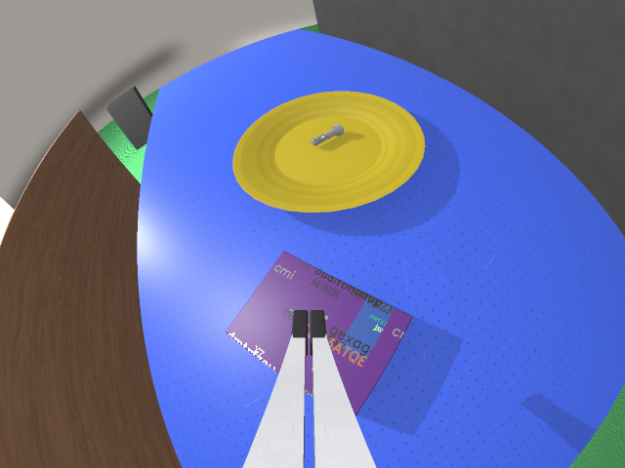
Q: I want to know how far the bolt at <329, 135> is from the camera. (Unit: cm) Leave out the unit.
A: 29.5
Q: What depth does the camera see the plate at <334, 163> at? (Unit: cm) Leave out the unit.
A: 28.1
Q: Between the box at <348, 324> and the bolt at <329, 135>, how far is it? (Unit: cm) Leave out the unit.
A: 22.8
Q: How far back from the lens is the box at <348, 324>? (Unit: cm) Leave out the unit.
A: 16.7
